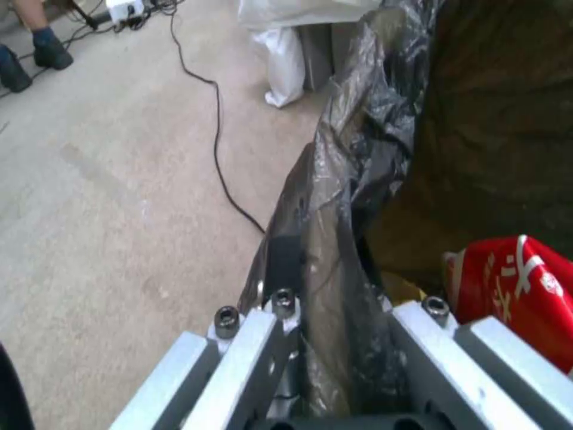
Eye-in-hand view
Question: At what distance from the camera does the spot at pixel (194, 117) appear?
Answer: Depth: 99.5 cm.

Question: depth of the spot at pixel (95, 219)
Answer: The camera is 80.7 cm from the spot at pixel (95, 219).

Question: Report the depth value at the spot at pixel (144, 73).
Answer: I'd estimate 122.7 cm.

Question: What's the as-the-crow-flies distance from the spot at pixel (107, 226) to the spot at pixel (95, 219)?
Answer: It comes to 5.3 cm.

